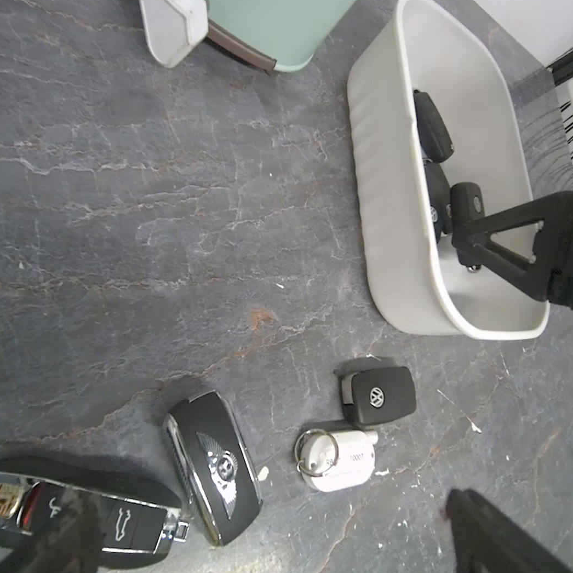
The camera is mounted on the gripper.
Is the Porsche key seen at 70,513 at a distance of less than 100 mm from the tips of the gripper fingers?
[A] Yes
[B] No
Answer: A
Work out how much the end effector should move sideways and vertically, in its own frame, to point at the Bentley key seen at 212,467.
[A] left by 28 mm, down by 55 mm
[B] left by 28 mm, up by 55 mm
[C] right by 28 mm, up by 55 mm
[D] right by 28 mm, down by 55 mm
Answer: A
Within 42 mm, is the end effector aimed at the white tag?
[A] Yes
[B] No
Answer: B
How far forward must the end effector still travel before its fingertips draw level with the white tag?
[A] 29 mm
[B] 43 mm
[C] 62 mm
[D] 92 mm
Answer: D
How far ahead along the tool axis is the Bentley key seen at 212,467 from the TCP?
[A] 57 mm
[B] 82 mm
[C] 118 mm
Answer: A
